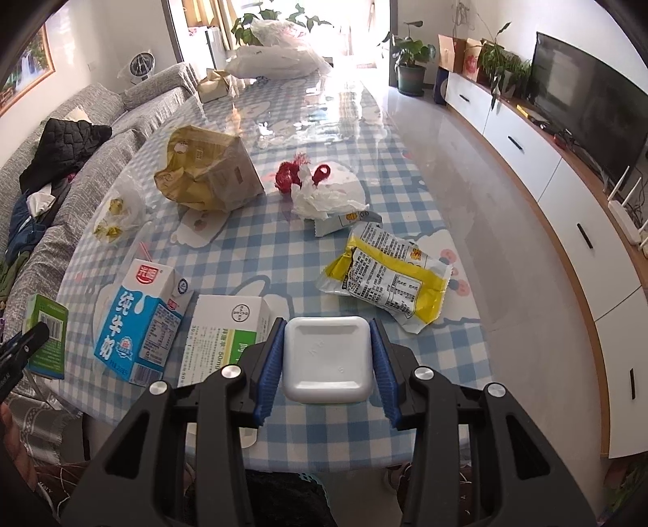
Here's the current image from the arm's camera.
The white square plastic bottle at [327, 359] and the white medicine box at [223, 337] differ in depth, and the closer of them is the white square plastic bottle.
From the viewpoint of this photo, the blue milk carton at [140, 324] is sixteen centimetres away.
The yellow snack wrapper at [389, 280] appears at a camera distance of twenty centimetres.
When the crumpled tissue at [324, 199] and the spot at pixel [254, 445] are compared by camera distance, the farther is the crumpled tissue at [324, 199].
